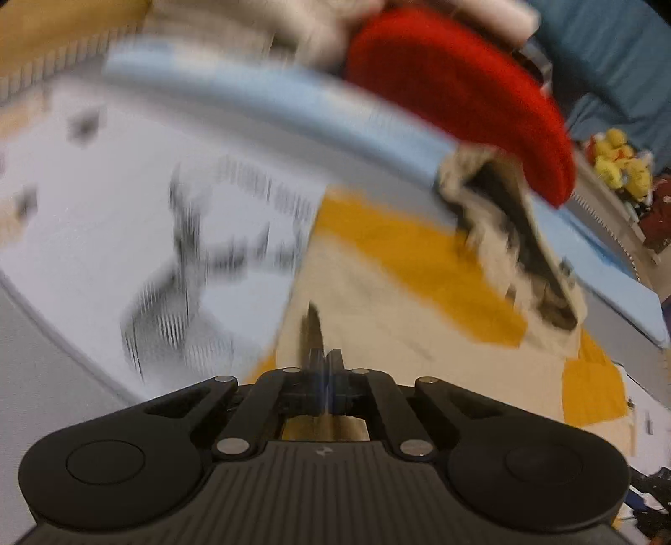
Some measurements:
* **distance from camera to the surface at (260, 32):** 487 millimetres.
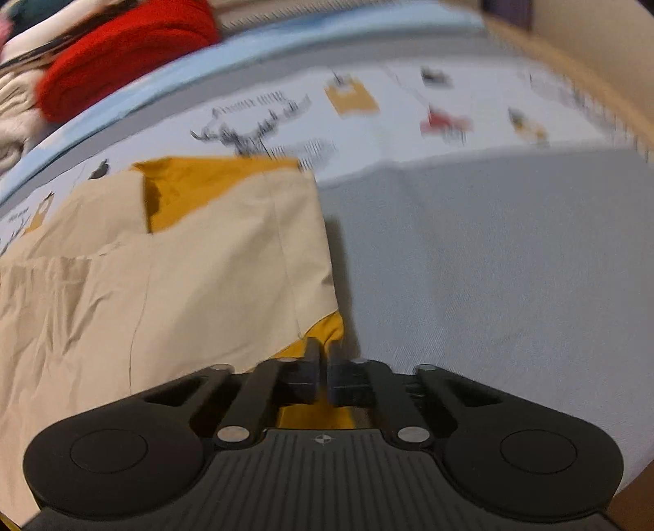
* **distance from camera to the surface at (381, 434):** 61 millimetres.
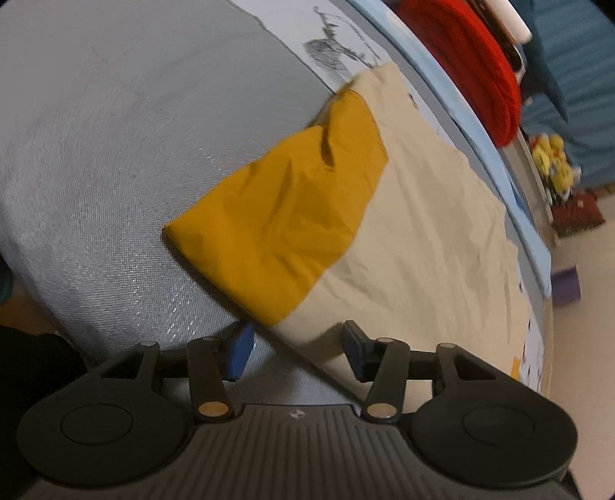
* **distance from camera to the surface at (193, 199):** 184 millimetres.
